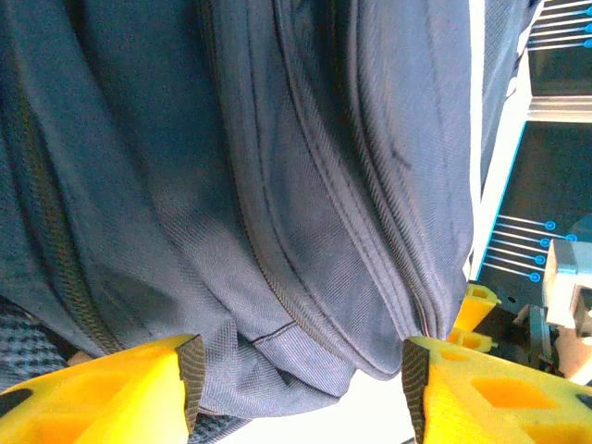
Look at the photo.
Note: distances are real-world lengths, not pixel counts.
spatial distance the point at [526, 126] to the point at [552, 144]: 7.1 centimeters
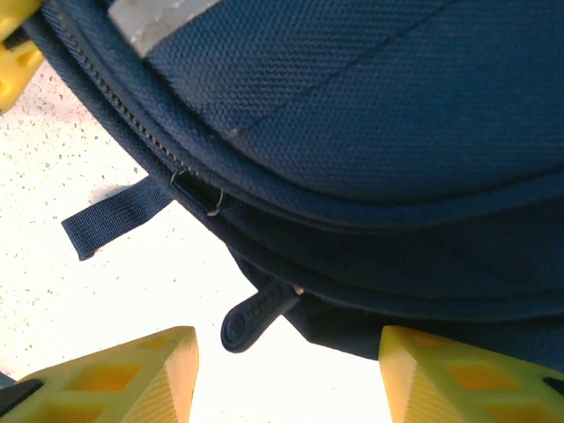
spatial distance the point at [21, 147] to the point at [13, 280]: 10.4 centimeters
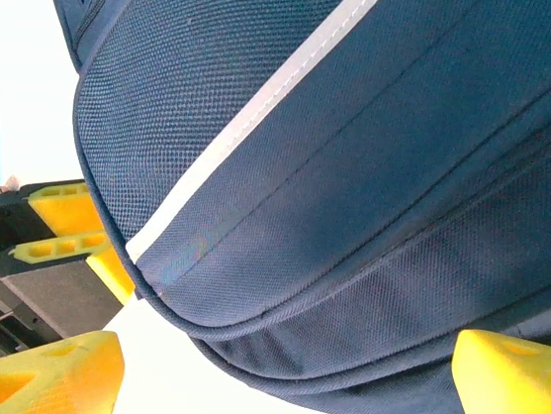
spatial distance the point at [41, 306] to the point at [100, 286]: 2.7 centimeters
